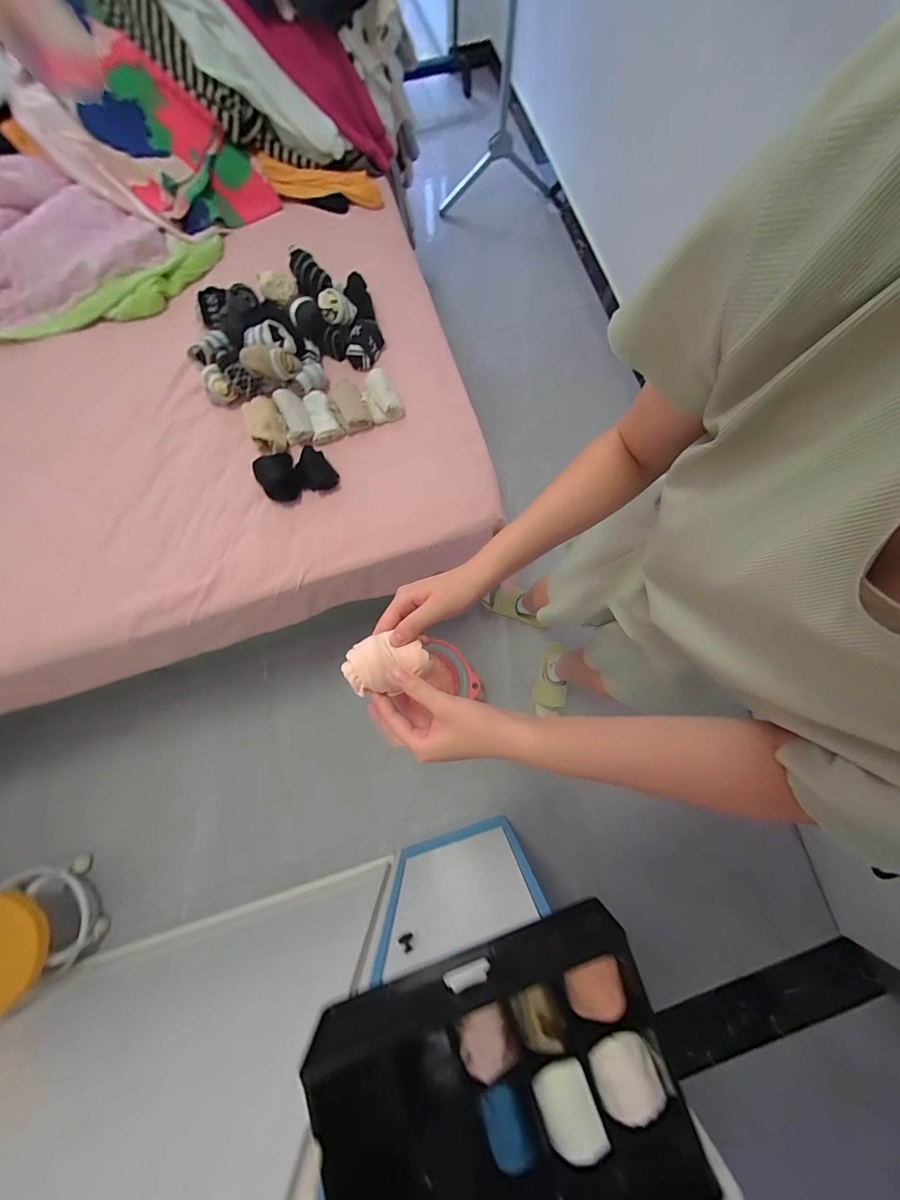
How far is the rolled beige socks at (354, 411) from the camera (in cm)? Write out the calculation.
Endpoints: (340, 380), (361, 431)
Physical span ≈ 11.1 cm
Span in the image = √((361 - 340)² + (431 - 380)²) = 55 px
Focal length ≈ 400 px
Depth = focal length × physical span / span in the image = 400 × 11.1 / 55 = 80.7 cm
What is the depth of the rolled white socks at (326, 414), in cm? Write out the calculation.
Endpoints: (316, 390), (330, 443)
Physical span ≈ 11.3 cm
Span in the image = √((330 - 316)² + (443 - 390)²) = 55 px
Depth = focal length × physical span / span in the image = 400 × 11.3 / 55 = 82.2 cm
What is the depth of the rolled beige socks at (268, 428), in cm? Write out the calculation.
Endpoints: (258, 395), (274, 453)
Physical span ≈ 12.1 cm
Span in the image = √((274 - 258)² + (453 - 395)²) = 60 px
Depth = focal length × physical span / span in the image = 400 × 12.1 / 60 = 80.7 cm
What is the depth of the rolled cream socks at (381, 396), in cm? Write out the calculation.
Endpoints: (373, 368), (395, 422)
Physical span ≈ 11.9 cm
Span in the image = √((395 - 373)² + (422 - 368)²) = 58 px
Depth = focal length × physical span / span in the image = 400 × 11.9 / 58 = 82.1 cm
